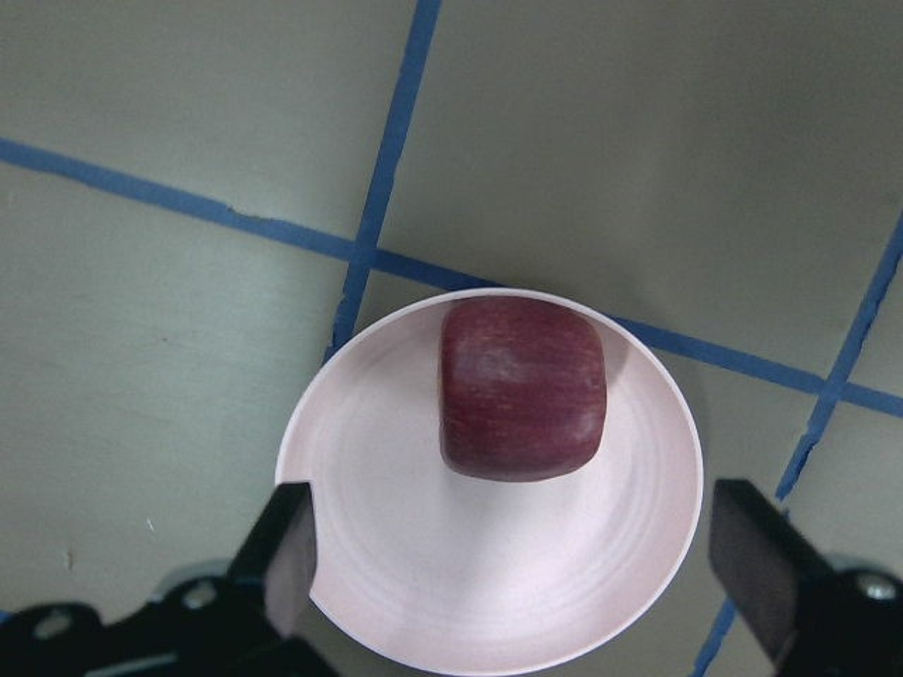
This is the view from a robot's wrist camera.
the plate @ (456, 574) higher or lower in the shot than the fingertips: lower
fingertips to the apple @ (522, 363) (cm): 9
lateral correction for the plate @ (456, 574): left
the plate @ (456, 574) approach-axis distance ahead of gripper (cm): 16
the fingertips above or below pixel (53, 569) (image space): above
